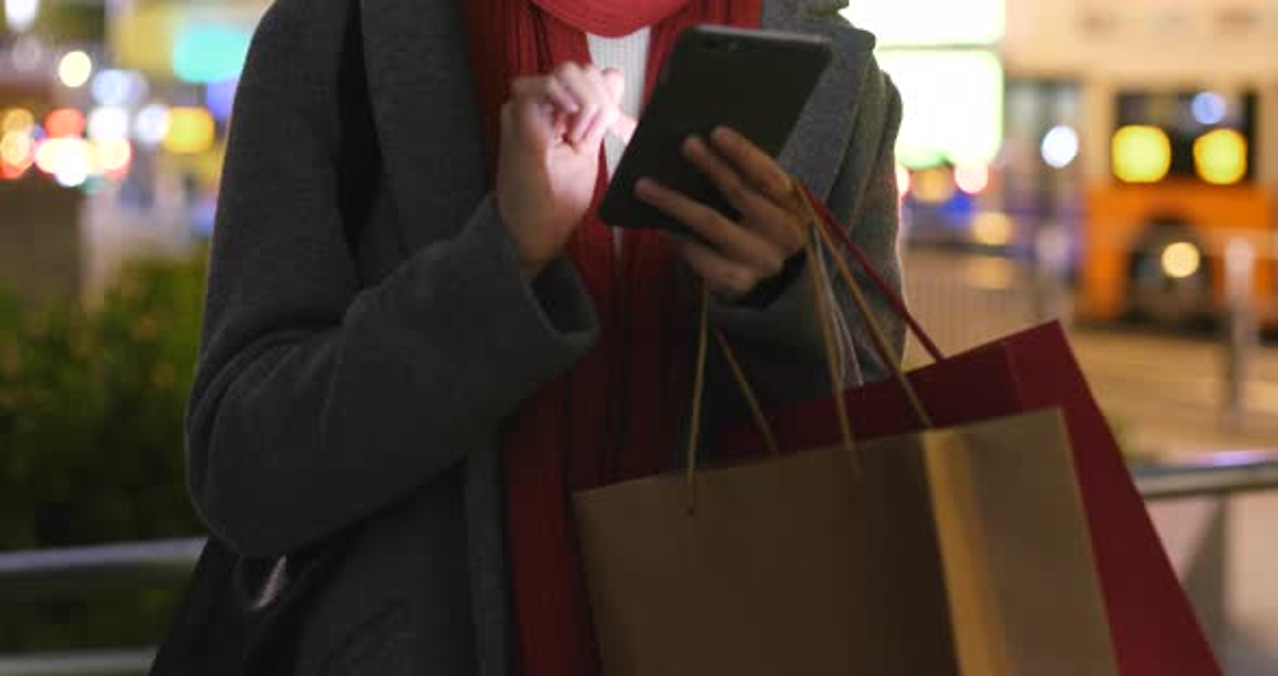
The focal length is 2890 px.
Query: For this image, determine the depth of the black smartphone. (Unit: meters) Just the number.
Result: 1.60
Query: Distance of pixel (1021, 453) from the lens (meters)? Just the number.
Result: 1.54
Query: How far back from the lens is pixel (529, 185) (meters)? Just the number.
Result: 1.63
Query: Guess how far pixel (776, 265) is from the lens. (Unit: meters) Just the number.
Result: 1.68
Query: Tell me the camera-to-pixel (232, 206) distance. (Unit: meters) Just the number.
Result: 1.74
